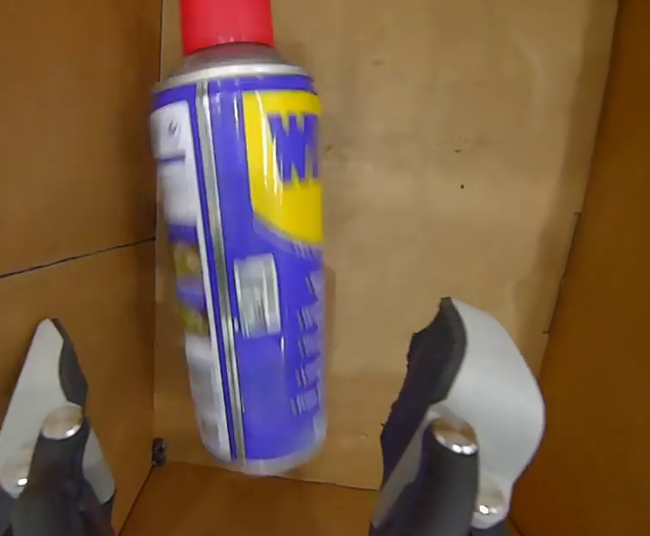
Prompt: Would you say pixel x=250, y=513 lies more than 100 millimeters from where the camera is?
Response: yes

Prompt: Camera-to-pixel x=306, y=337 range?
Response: 162 millimeters

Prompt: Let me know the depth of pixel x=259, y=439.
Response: 161 millimeters

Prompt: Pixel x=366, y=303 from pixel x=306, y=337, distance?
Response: 72 millimeters

